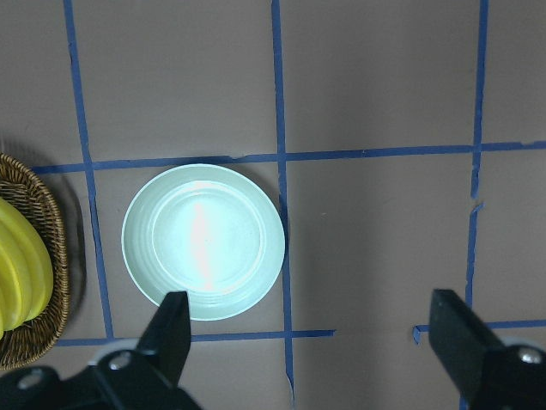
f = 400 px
Question: Let me know the depth of the spot at pixel (385, 277). [mm] A rough figure will do. Answer in a sentence.
Answer: In camera coordinates, the spot at pixel (385, 277) has a depth of 521 mm.

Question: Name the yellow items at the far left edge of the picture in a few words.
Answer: Bananas, apparently a bunch

Question: How far are the plate seen at (202, 242) and the spot at pixel (322, 108) from each other (mm)? A rough figure will do. Answer in a sentence.
Answer: From the plate seen at (202, 242) to the spot at pixel (322, 108) it is 222 mm.

Question: What's the camera's distance to the plate seen at (202, 242) (mm)? A rough figure will do. Answer in a sentence.
Answer: The plate seen at (202, 242) has a depth from the camera of 508 mm.

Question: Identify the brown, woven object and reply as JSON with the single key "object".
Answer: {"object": "wicker basket"}

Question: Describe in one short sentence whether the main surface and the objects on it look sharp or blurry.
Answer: The surface and the objects on it look reasonably sharp.

Question: depth from camera for the spot at pixel (321, 285)
[mm] A rough figure will do. Answer in a sentence.
Answer: In this image, the depth of the spot at pixel (321, 285) is roughly 525 mm.

